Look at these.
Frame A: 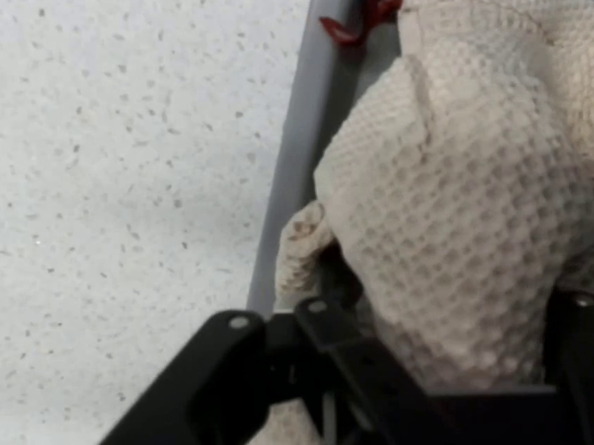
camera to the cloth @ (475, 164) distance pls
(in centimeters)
12.2
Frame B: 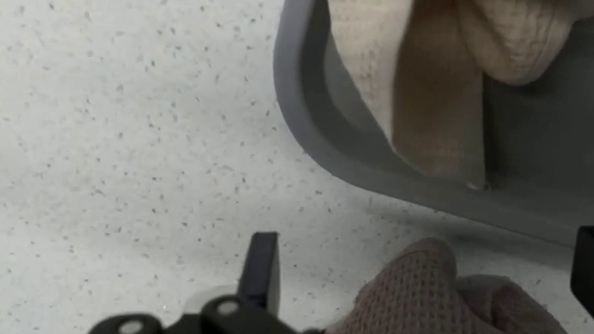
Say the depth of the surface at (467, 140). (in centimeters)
21.2
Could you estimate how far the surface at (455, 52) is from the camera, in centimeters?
19.7
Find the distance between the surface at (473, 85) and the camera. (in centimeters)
20.9
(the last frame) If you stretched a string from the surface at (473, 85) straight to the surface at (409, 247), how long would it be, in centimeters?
9.8
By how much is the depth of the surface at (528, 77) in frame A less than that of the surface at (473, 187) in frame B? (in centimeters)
11.3
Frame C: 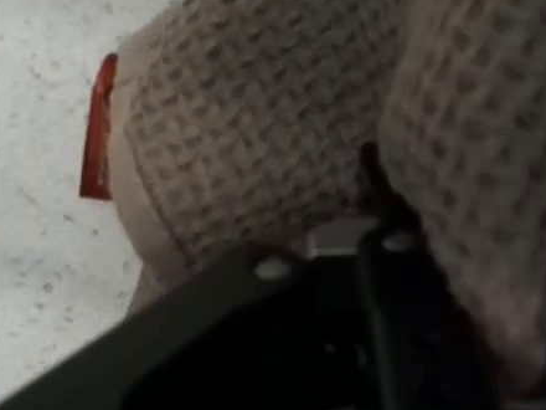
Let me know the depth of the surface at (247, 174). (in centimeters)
15.5
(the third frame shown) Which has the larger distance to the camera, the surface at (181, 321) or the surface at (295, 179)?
surface at (295, 179)
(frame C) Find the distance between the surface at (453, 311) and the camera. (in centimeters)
10.7
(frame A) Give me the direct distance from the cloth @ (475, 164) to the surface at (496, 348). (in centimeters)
4.4
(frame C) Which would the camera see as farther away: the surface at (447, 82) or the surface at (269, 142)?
surface at (269, 142)
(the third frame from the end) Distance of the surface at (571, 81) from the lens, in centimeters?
13.9
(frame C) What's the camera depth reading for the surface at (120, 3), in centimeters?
18.8
